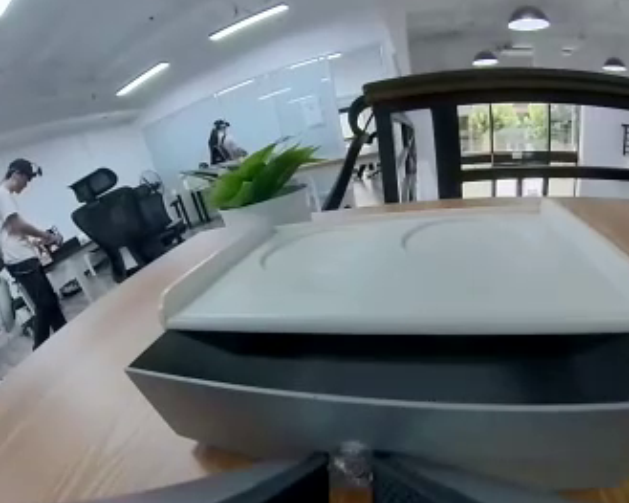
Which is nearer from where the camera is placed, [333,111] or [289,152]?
[289,152]

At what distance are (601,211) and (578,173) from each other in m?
0.33

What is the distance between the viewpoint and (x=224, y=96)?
493.5cm

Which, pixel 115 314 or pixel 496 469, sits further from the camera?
pixel 115 314

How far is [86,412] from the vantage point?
0.656 ft

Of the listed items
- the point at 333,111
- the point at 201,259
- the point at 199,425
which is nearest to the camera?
the point at 199,425

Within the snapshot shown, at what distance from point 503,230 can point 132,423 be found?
303mm

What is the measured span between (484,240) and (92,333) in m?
0.48

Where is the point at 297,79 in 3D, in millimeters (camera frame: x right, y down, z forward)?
(-319, -2865, 4633)

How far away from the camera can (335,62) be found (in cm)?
441.6

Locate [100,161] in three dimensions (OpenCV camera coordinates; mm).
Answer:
(-3929, -1786, 4809)

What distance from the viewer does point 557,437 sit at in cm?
7.2

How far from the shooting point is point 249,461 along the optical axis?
0.438 feet

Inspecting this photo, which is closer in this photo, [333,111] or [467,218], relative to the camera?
[467,218]

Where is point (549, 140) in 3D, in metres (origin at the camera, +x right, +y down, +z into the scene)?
(4.181, -2.241, 4.297)

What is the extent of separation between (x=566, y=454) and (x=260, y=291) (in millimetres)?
171

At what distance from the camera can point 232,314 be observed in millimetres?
148

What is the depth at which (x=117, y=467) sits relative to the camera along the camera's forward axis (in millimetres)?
140

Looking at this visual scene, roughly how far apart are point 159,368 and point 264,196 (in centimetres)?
21.6

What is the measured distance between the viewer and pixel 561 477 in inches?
2.92

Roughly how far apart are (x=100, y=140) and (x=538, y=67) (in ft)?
21.14

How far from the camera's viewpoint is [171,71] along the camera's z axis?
482.2 cm

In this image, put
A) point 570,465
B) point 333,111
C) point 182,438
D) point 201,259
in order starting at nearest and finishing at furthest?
point 570,465 → point 182,438 → point 201,259 → point 333,111
